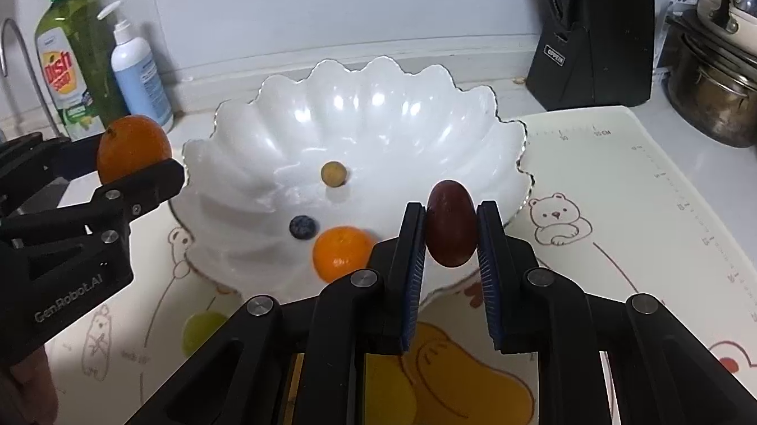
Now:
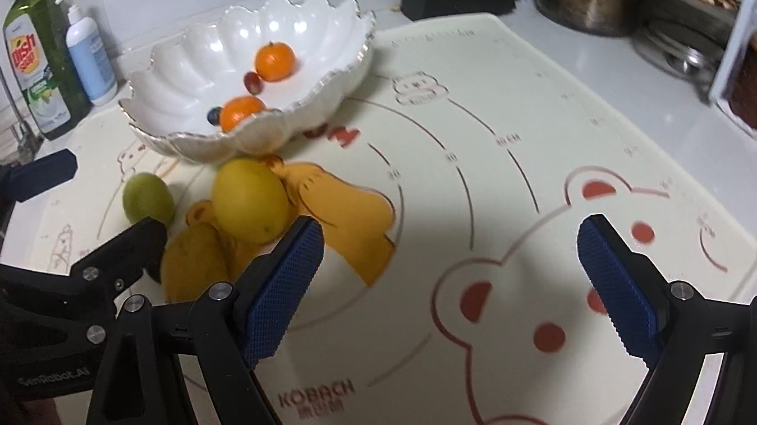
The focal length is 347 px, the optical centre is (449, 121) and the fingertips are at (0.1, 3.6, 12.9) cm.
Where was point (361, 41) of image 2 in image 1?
[504, 160]
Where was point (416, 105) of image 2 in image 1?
[558, 247]
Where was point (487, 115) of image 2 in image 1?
[631, 266]
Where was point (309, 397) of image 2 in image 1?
out of view
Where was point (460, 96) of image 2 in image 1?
[605, 237]
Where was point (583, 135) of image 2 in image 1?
[720, 297]
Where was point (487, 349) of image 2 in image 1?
out of view
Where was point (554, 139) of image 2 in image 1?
[695, 304]
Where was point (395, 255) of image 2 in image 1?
out of view
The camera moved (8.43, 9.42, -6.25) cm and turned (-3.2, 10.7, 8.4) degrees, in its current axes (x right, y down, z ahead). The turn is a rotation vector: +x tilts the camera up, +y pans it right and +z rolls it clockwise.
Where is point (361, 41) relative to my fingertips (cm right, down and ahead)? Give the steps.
Same point in image 1: (504, 160)
Lens distortion: small
Without the rotation = (504, 160) rotated by (3.2, -10.7, -8.4) degrees = (442, 137)
Disparity in y = 137 - 41 = 96 px
Pixels from centre = 137 - 121 = 16 px
Depth = (focal length * move down - pixels from centre * move ahead) / disparity = (347 * 9.42 - 16 * (-6.25)) / 96 = (3268.74 - (-100)) / 96 = 3368.74 / 96 = 35.1 cm
Right of the camera ≈ -9.3 cm
Down from the camera ≈ -8.4 cm
Offset = (right, down, depth) - fingertips = (-9.3, -8.4, 35.1) - (0.1, 3.6, 12.9) = (-9.4, -12.0, 22.2) cm
If I closed now, would that point be between the fingertips? no
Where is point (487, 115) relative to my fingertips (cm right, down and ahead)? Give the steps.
Same point in image 1: (631, 266)
Lens distortion: too large to triangulate
Depth by eye ≈ 33.2 cm
Right of the camera = (x - centre x) * depth / focal length = (487 - 449) * 33.2 / 347 = 3.6 cm
Down from the camera = (y - centre y) * depth / focal length = (115 - 121) * 33.2 / 347 = -0.6 cm
Offset = (right, down, depth) - fingertips = (3.6, -0.6, 33.2) - (0.1, 3.6, 12.9) = (3.5, -4.2, 20.3) cm
If I closed now, would that point be between the fingertips? no
